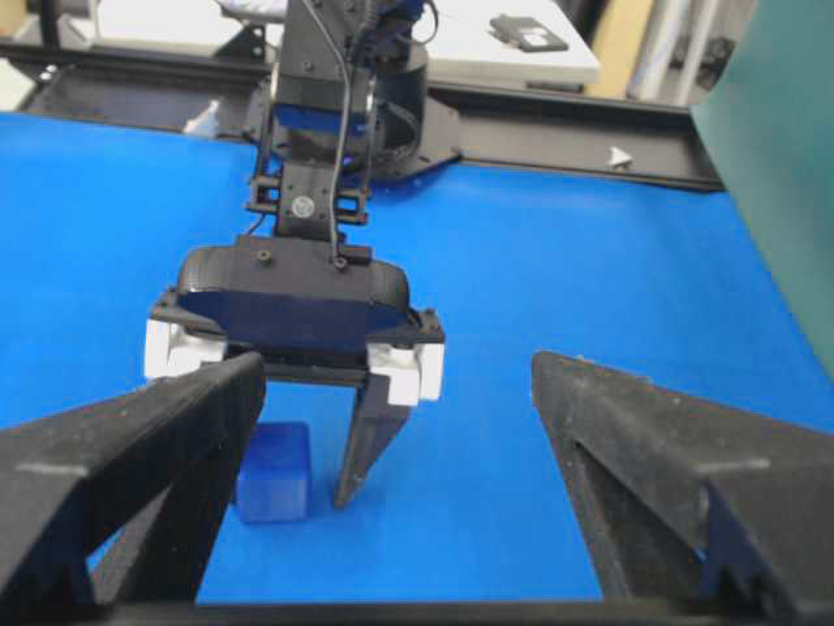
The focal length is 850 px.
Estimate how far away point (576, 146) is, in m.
0.840
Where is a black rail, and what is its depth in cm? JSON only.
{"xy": [560, 112], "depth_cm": 89.0}
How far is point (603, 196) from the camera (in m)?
0.765
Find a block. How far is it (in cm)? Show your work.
Position in the image: (273, 471)
Endpoints: (272, 423), (272, 522)
Apparent span = 522 - 423 = 99 px
Actual span ≈ 5.2 cm
Distance = focal length * actual span / apparent span = 850 * 5.2 / 99 = 44.6 cm
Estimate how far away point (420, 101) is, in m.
0.750
